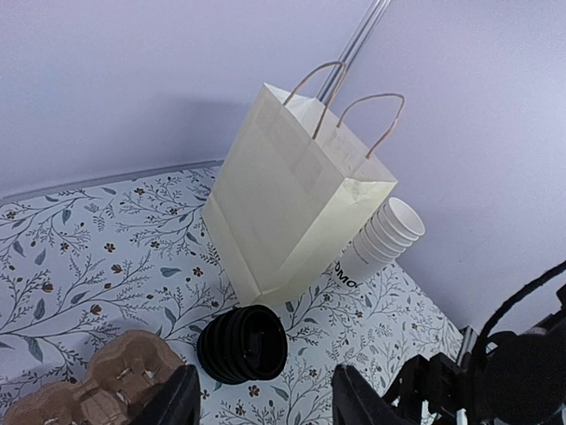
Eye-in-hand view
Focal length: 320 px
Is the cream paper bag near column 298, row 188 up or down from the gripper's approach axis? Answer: down
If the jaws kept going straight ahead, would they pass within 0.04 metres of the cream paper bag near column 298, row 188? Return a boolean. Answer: false
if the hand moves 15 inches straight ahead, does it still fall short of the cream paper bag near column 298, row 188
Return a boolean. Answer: false
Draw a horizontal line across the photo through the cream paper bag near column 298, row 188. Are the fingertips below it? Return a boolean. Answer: true
